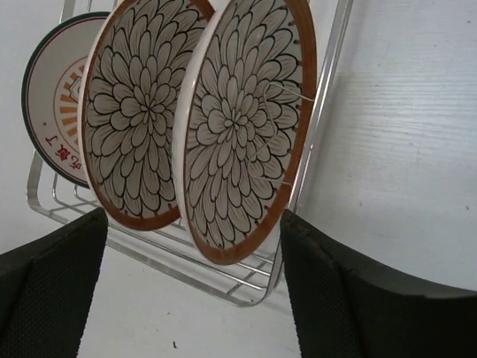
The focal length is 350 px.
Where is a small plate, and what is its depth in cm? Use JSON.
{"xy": [57, 64], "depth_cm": 31.4}
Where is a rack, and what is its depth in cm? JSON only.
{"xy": [245, 283], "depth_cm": 36.7}
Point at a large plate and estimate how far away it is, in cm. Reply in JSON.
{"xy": [239, 139], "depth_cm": 28.0}
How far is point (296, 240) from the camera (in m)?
0.120
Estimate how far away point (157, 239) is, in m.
0.443
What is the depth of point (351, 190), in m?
0.329
